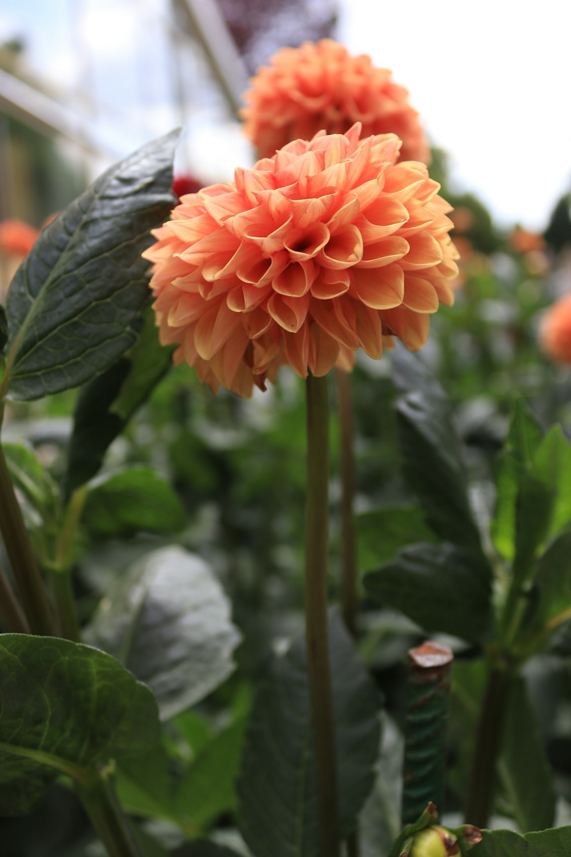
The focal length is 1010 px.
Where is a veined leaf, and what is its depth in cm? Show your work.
Location: (169, 627)
Edges: (144, 557), (198, 701)
Size in pixels = √((198 − 144)² + (701 − 557)²) = 154 px
Real size ≈ 6.3 cm
Distance = focal length × real size / size in pixels = 1010 × 6.3 / 154 = 41.3 cm
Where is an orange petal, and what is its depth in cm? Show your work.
Location: (369, 330)
Edges: (362, 303), (377, 359)
Size in pixels = √((377 − 362)² + (359 − 303)²) = 58 px
Real size ≈ 1.7 cm
Distance = focal length × real size / size in pixels = 1010 × 1.7 / 58 = 29.6 cm
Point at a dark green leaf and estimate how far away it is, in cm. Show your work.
Location: (114, 403)
Edges: (66, 488), (153, 312)
Size in pixels = √((153 − 66)² + (488 − 312)²) = 196 px
Real size ≈ 7.1 cm
Distance = focal length × real size / size in pixels = 1010 × 7.1 / 196 = 36.6 cm
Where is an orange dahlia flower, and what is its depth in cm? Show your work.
Location: (303, 260)
Edges: (157, 320), (449, 207)
Size in pixels = √((449 − 157)² + (320 − 207)²) = 313 px
Real size ≈ 8.9 cm
Distance = focal length × real size / size in pixels = 1010 × 8.9 / 313 = 28.7 cm
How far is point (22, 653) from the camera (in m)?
0.296
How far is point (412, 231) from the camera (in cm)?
28.1
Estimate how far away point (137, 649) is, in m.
0.401
